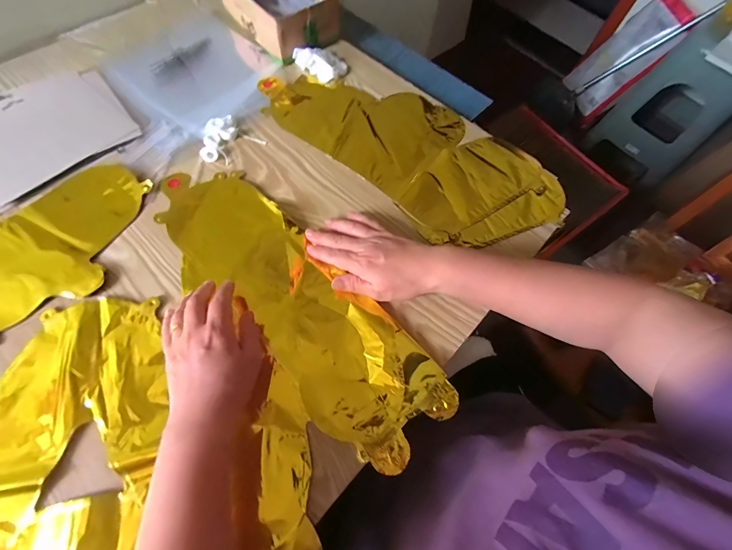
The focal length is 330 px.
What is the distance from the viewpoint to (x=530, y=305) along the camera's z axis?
33.4 centimetres

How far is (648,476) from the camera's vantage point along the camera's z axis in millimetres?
191

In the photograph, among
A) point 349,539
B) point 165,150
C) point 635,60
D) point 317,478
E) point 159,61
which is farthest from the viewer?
point 635,60

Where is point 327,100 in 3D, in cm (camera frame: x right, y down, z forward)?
(-6.1, -27.6, 52.7)

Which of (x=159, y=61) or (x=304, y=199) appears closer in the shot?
(x=304, y=199)

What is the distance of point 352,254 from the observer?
0.375m

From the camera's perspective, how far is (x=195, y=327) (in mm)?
308

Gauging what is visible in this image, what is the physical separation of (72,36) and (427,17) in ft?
4.039

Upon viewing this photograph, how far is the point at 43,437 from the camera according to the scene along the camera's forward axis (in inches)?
12.18

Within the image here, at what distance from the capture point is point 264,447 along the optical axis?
323 mm

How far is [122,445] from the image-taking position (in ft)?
1.032

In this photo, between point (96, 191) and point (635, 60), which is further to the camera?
point (635, 60)

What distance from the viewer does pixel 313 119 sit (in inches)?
20.12

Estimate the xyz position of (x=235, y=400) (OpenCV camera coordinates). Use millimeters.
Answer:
(-113, 109, 289)

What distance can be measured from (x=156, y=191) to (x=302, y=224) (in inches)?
8.03

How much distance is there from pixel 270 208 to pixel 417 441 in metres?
0.367

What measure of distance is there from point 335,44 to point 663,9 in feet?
6.734

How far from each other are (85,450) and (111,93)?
49.7cm

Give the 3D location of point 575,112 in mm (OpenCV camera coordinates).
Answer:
(1121, -869, 1779)

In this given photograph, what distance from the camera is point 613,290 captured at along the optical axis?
12.19 inches

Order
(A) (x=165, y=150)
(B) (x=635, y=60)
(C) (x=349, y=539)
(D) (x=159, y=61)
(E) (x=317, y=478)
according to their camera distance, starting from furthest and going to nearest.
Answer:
(B) (x=635, y=60), (D) (x=159, y=61), (A) (x=165, y=150), (C) (x=349, y=539), (E) (x=317, y=478)

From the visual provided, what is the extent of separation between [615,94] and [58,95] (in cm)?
209.7
